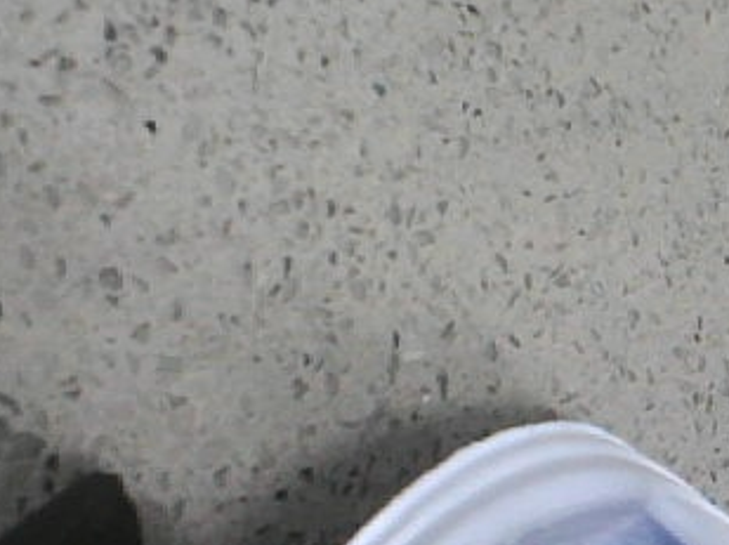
Guess how far pixel (496, 154) is from the lens. Reply in plain English.

Roughly 0.174 m.

Please estimate how far pixel (496, 154) lies from pixel (57, 305). Reply in plain English.

Approximately 0.070 m.

Which has the lower depth value, pixel (487, 220) or pixel (468, 532)? Reply in plain English.

Pixel (468, 532) is closest.

Estimate, in the real 3D scene, the distance from pixel (333, 95) to pixel (60, 130). Reply in plain English.

Close to 0.037 m.

Which one is farther, camera-wise: pixel (60, 130) or pixel (333, 95)? Reply in plain English.

Pixel (333, 95) is more distant.

Find the real distance, not the image one, between pixel (468, 532) and pixel (503, 480). Reply in plain English.

Looks like 0.010 m.

What's the camera's distance to pixel (503, 480)? Reply in plain English.

Around 0.137 m.

